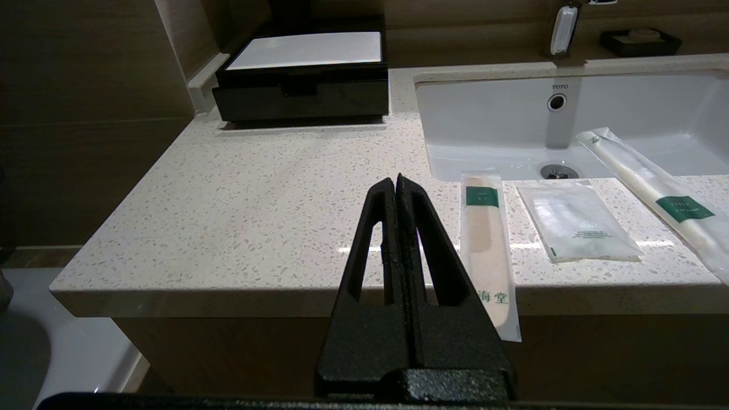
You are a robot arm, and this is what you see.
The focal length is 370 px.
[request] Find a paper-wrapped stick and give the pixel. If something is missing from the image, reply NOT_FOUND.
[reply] (487, 245)
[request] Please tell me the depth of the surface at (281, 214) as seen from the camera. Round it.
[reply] 36 cm
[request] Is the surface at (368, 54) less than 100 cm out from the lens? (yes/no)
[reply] yes
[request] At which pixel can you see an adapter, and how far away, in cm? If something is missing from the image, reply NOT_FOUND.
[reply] NOT_FOUND
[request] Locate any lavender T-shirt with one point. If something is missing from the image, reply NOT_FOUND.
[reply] NOT_FOUND
